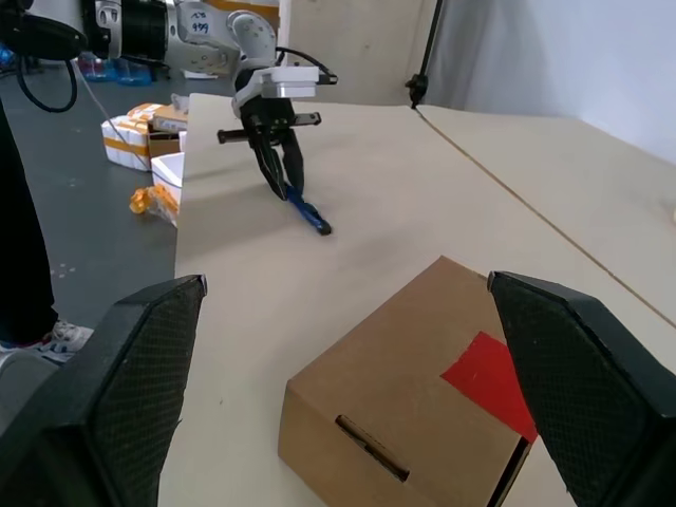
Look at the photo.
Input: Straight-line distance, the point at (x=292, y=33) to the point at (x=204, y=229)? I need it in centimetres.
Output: 69.6cm
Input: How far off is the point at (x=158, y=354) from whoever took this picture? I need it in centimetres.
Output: 7.4cm
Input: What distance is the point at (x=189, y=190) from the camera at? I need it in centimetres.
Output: 43.5cm
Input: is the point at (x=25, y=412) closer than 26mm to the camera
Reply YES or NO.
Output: NO
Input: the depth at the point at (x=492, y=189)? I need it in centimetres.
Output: 53.2cm
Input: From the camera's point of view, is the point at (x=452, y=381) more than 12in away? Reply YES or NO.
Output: NO
